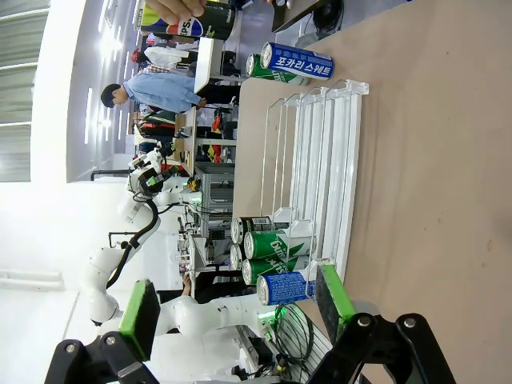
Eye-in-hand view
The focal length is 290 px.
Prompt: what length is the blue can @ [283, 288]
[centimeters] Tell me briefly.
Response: I'd put the blue can @ [283, 288] at 8.5 centimetres.

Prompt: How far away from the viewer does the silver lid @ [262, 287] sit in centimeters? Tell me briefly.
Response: 47.6 centimetres from the camera.

